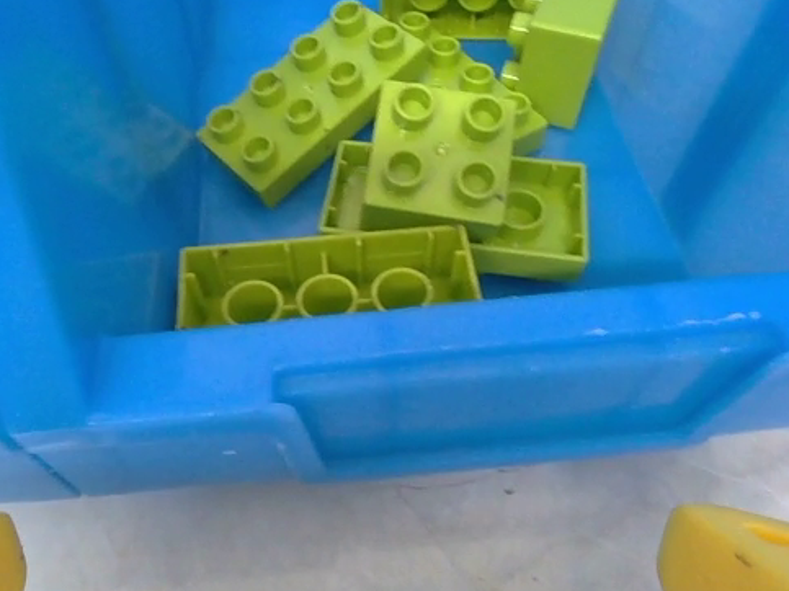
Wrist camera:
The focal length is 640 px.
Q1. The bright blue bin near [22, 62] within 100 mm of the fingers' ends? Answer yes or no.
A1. yes

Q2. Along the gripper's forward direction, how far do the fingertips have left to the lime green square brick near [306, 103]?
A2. about 11.1 cm

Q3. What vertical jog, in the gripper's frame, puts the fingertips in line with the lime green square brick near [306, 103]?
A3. up by 4.4 cm

